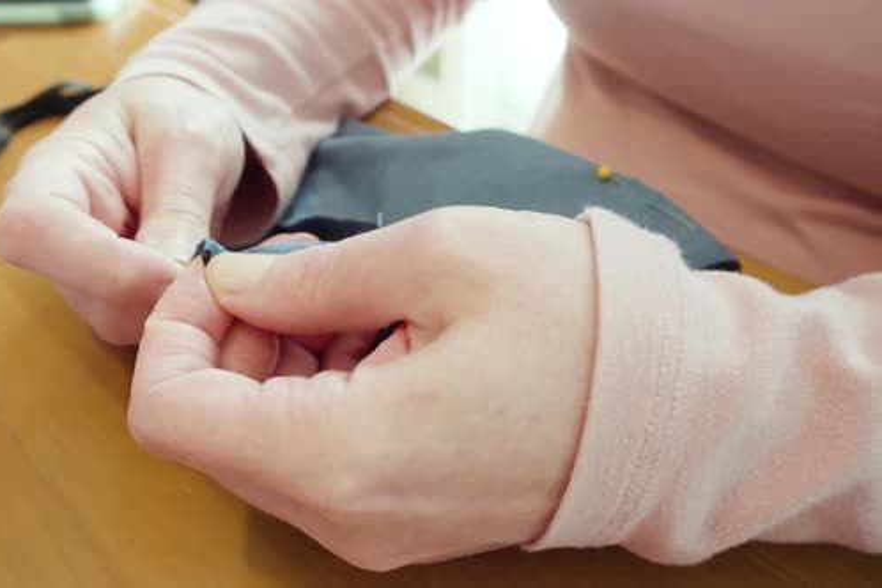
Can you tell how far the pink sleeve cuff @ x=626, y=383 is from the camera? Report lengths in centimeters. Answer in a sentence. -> The depth at the pink sleeve cuff @ x=626, y=383 is 26.2 cm.
